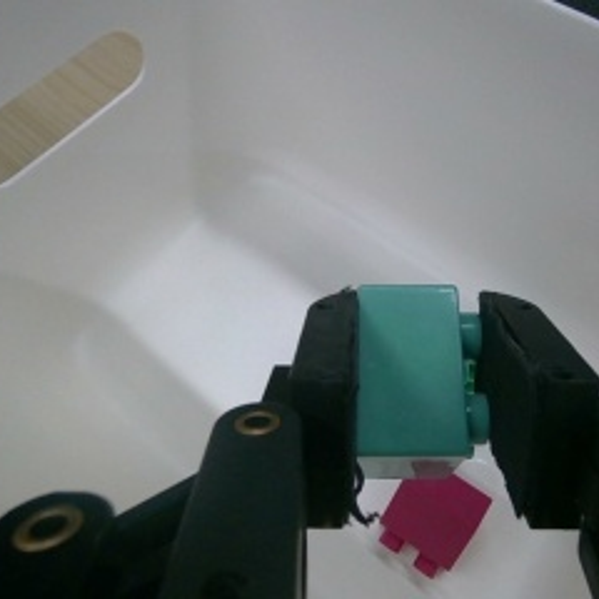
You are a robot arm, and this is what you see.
Operator: Next: the magenta block or the teal brick, which is closer to the camera?
Robot: The teal brick.
Operator: The magenta block width?
Robot: 3.3 cm.
